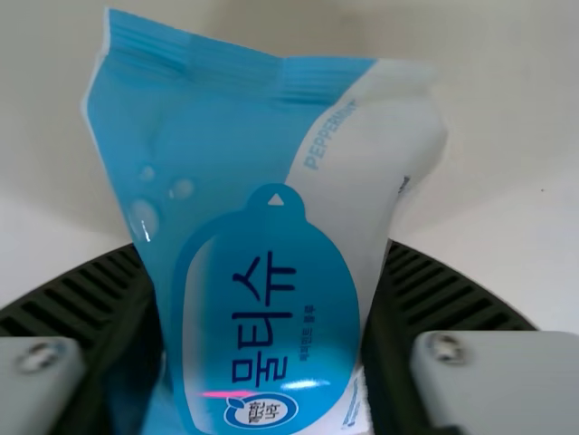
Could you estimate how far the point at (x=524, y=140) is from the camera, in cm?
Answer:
About 13.5 centimeters.
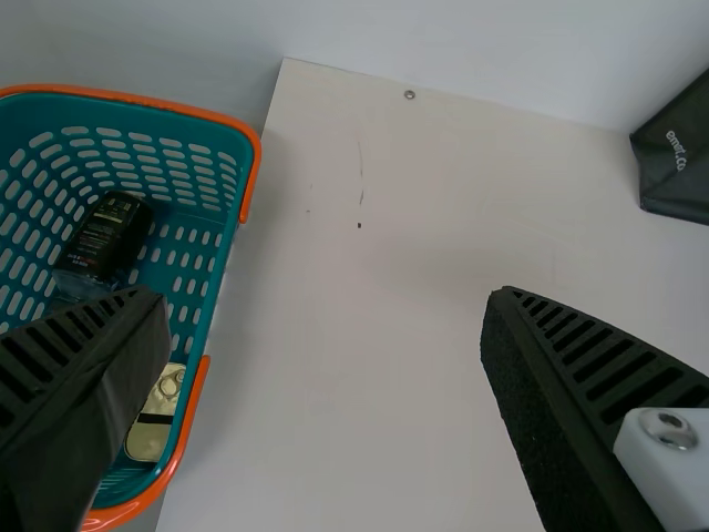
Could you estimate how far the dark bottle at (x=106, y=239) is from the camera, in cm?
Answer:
About 50.6 centimeters.
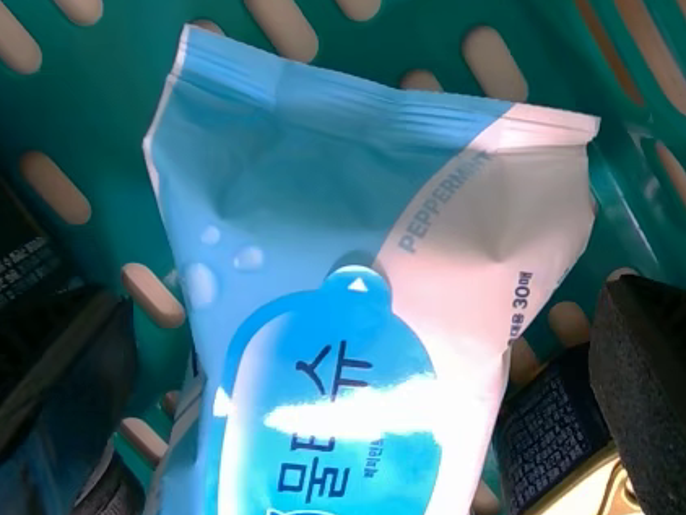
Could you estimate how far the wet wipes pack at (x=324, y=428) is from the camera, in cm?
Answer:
About 12.3 centimeters.
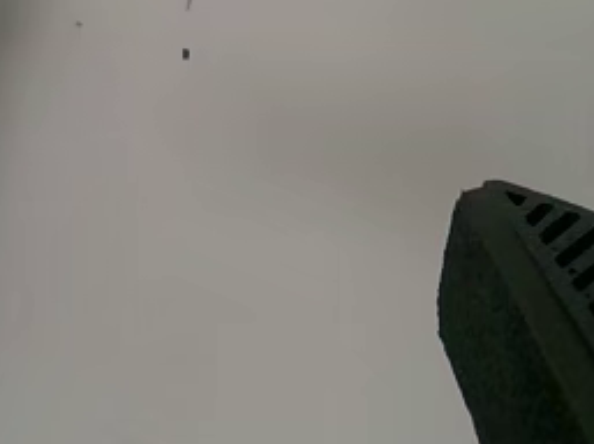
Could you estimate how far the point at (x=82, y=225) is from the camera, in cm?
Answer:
About 42.5 centimeters.
